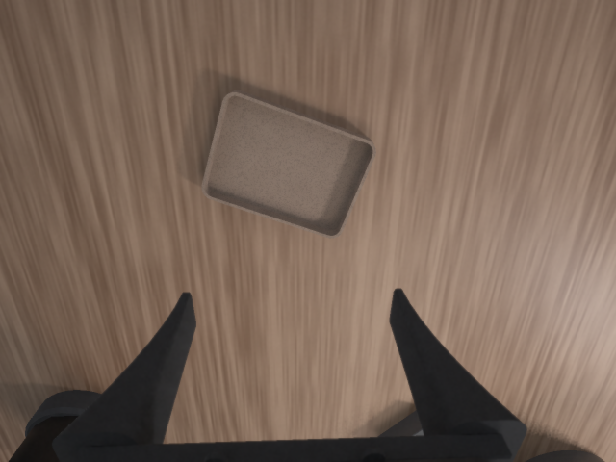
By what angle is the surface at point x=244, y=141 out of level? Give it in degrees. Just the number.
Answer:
0
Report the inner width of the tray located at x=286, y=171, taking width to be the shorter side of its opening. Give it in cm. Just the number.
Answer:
6
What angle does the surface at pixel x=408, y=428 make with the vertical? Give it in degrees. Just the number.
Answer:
0
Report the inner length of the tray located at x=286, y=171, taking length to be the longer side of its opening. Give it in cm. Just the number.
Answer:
9
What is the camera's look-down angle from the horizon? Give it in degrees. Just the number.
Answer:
64
